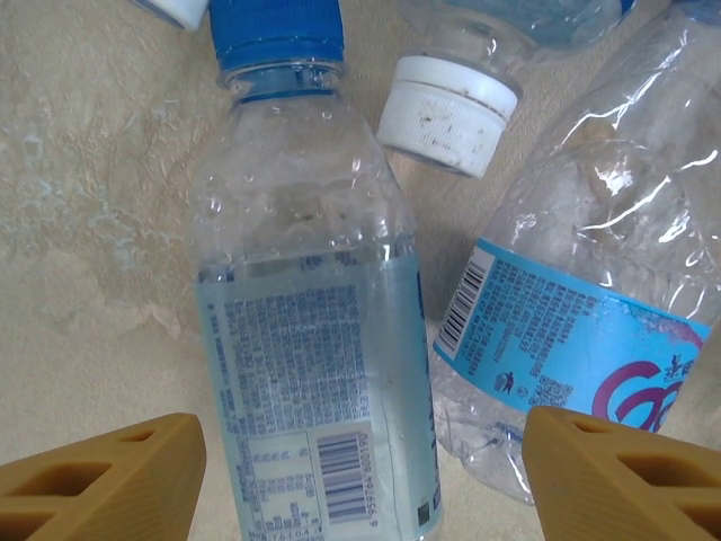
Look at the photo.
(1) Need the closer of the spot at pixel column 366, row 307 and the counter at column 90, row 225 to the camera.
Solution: the spot at pixel column 366, row 307
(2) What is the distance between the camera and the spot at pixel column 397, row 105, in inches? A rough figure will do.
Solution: 4 inches
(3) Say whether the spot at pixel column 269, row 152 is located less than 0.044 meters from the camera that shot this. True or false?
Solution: false
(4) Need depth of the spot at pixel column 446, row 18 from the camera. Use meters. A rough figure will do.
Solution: 0.09 meters
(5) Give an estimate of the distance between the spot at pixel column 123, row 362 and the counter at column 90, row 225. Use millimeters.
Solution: 47 millimeters
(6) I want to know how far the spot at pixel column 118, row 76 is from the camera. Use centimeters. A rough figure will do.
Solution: 13 centimeters
